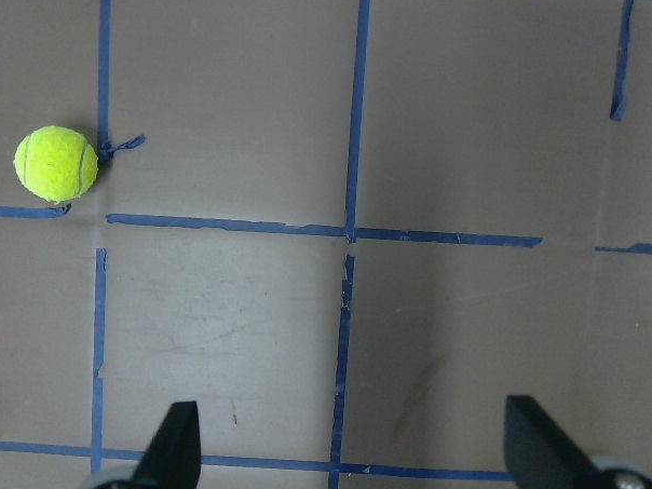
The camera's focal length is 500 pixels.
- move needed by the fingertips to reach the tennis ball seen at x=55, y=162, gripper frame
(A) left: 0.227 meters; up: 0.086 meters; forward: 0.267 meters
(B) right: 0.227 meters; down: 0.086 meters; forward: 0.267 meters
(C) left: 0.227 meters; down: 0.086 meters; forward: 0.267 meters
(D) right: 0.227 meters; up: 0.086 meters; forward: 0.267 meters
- A
